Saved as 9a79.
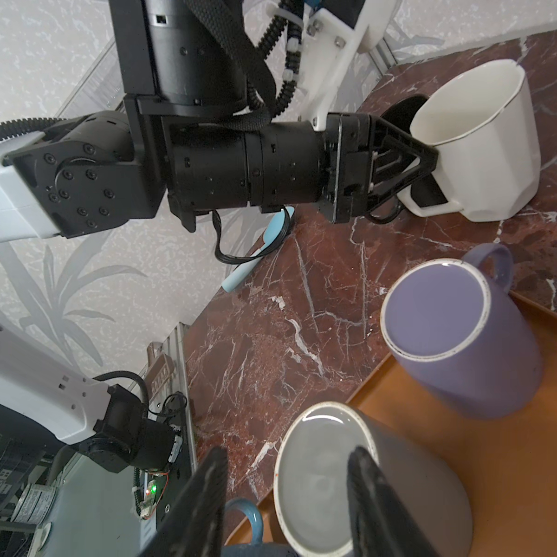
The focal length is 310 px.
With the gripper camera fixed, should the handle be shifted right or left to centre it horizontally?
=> Left.
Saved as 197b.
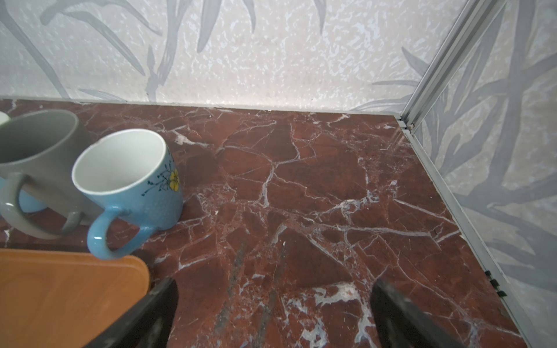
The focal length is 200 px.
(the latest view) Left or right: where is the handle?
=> Left.
